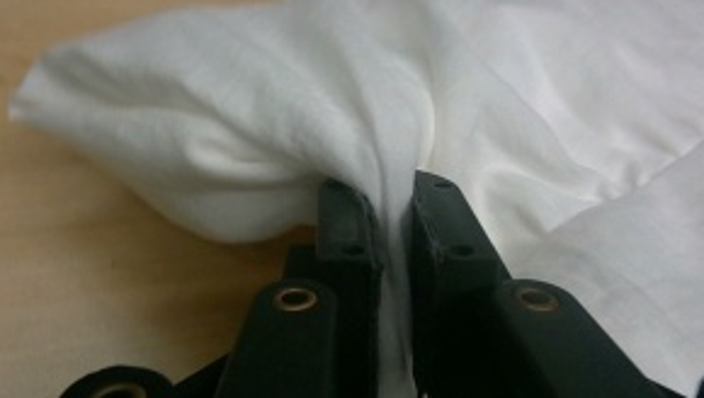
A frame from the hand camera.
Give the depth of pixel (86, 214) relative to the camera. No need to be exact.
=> Around 7 inches
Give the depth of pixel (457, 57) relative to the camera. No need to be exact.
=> Around 7 inches
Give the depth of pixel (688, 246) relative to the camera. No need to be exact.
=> Around 9 inches
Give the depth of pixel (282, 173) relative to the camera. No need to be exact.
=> Around 5 inches
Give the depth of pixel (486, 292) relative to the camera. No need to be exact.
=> Around 3 inches
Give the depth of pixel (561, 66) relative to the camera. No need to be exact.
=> Around 10 inches
